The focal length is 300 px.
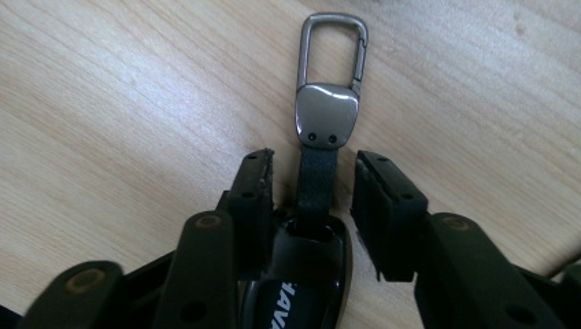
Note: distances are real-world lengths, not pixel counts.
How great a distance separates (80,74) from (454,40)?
130 mm

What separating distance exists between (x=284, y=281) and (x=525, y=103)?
10.0 cm

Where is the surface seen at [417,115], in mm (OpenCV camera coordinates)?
(45, -17, 104)

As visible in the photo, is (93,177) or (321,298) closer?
(321,298)

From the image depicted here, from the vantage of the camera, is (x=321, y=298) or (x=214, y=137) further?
(x=214, y=137)

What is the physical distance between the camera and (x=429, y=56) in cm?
9.8

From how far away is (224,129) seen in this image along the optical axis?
0.109 meters

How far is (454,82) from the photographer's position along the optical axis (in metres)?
0.100

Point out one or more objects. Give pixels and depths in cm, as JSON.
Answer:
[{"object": "key fob", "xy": [302, 288], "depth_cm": 8.8}]

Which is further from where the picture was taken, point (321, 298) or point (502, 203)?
point (502, 203)

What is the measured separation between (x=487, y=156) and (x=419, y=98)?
1.31 inches

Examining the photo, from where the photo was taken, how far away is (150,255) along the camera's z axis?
12.7cm

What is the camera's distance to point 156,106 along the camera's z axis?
0.108 metres

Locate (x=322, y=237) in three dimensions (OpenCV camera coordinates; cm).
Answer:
(1.0, 2.3, 9.2)

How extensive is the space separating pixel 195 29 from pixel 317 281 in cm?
9.0

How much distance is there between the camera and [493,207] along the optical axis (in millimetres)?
112

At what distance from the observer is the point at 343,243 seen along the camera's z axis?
9.0 centimetres

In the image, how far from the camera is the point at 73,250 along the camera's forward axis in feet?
0.421
